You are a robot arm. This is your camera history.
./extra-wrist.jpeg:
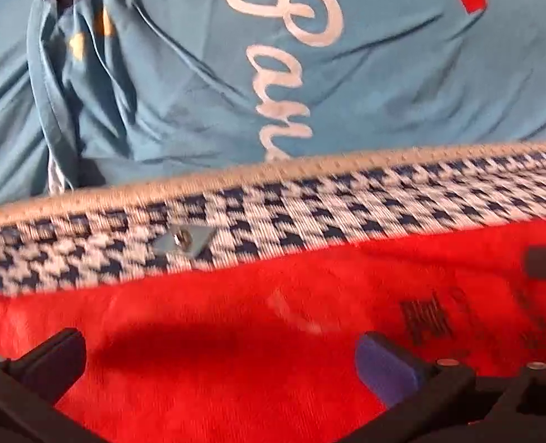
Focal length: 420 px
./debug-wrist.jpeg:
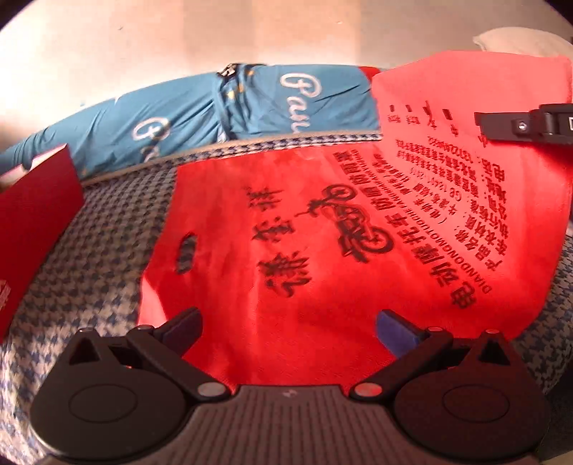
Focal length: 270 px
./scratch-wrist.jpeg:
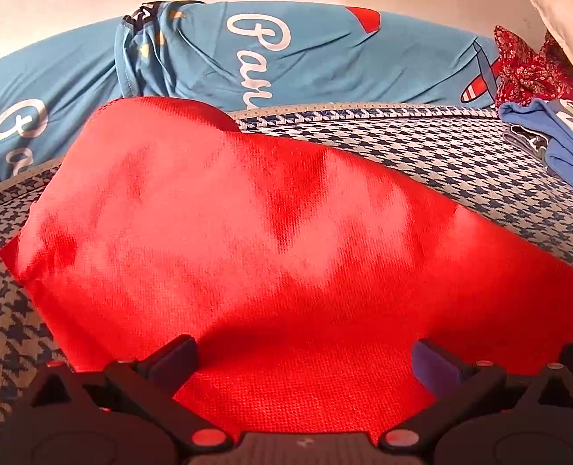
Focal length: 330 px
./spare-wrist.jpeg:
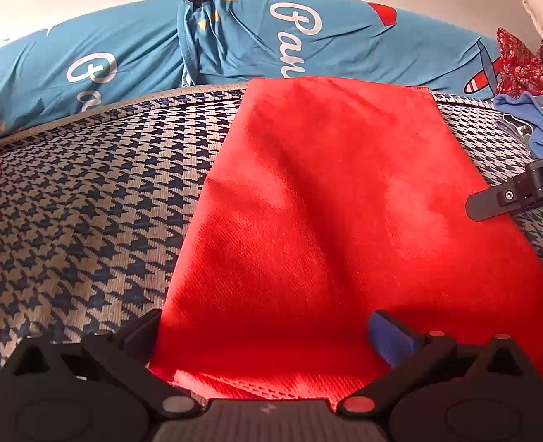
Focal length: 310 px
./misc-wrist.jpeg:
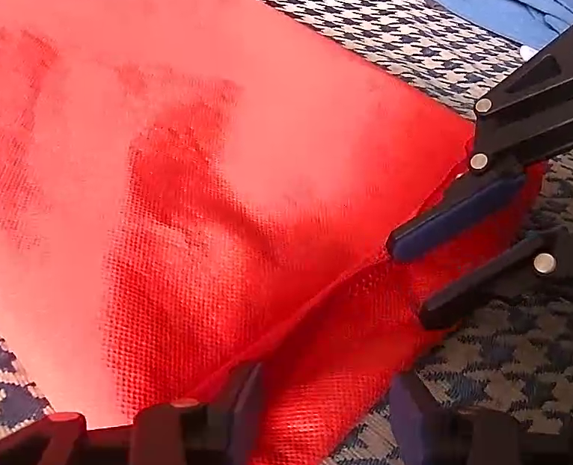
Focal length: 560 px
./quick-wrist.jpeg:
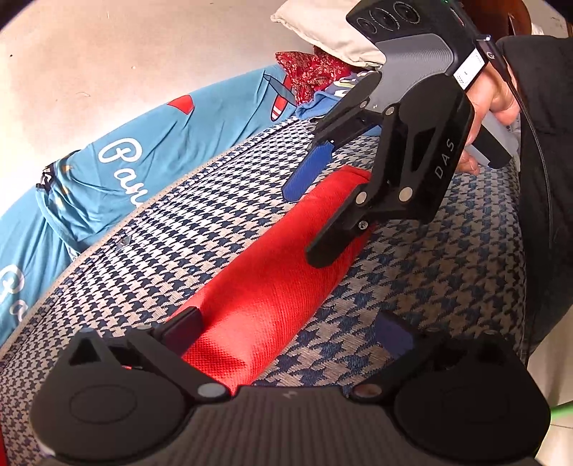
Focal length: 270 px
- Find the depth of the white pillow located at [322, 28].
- roughly 41.4 centimeters
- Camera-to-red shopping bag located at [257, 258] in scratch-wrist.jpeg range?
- roughly 16.4 centimeters
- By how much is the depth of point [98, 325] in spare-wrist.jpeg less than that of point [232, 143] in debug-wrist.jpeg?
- 33.2 centimeters
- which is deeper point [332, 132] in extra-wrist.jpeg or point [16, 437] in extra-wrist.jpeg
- point [332, 132] in extra-wrist.jpeg
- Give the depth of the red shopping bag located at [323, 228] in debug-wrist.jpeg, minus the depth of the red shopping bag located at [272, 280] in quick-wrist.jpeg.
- 11.2 centimeters
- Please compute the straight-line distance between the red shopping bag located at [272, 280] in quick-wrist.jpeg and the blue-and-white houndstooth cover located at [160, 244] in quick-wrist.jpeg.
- roughly 24.2 centimeters
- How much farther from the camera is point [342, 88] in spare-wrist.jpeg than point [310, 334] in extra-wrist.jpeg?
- 18.2 centimeters
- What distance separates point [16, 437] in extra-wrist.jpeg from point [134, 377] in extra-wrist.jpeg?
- roughly 8.9 centimeters
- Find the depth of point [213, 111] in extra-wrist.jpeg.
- roughly 27.1 centimeters
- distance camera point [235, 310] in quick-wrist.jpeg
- roughly 14.8 centimeters
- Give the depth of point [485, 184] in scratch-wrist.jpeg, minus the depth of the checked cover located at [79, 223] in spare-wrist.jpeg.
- 8.8 centimeters
